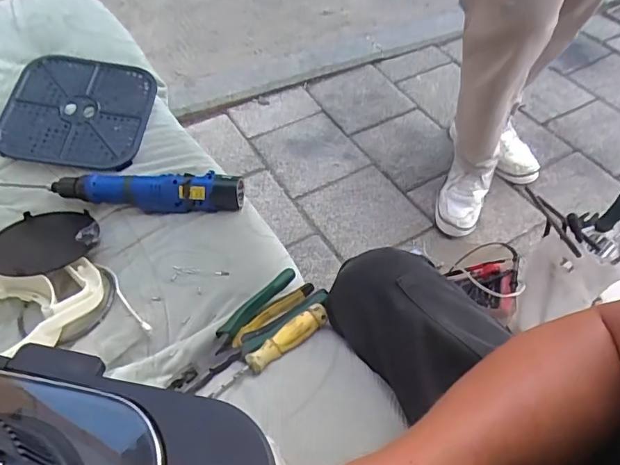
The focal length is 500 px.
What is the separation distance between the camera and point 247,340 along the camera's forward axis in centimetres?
56.3

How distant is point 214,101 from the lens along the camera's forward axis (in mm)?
1307

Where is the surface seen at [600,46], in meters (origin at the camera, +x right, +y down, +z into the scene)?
(0.922, -0.589, 1.612)

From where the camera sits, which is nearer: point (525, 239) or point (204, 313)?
point (204, 313)

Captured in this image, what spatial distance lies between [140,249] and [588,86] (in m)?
1.442

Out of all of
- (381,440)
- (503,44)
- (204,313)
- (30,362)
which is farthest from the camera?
(503,44)

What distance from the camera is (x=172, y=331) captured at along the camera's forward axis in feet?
1.974

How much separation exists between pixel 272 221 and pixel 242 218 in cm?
47.7

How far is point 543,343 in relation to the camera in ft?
1.148

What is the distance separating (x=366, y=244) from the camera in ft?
3.784

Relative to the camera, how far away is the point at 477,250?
915mm

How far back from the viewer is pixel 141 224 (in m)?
0.697

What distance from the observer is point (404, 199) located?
4.005ft

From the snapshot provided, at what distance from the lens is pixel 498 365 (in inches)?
13.44

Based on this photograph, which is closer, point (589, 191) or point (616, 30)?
point (589, 191)

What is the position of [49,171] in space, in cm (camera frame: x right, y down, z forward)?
(-37.8, -8.9, 72.6)

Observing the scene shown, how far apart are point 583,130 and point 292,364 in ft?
4.013

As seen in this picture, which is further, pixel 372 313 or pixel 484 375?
pixel 372 313

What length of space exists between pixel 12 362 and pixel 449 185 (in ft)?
3.151

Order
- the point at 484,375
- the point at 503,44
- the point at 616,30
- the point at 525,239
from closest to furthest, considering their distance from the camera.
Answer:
the point at 484,375, the point at 503,44, the point at 525,239, the point at 616,30

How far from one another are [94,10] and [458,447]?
85.1 cm

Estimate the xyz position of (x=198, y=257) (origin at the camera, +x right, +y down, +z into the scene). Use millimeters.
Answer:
(-145, 33, 651)

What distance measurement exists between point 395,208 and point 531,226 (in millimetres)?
321
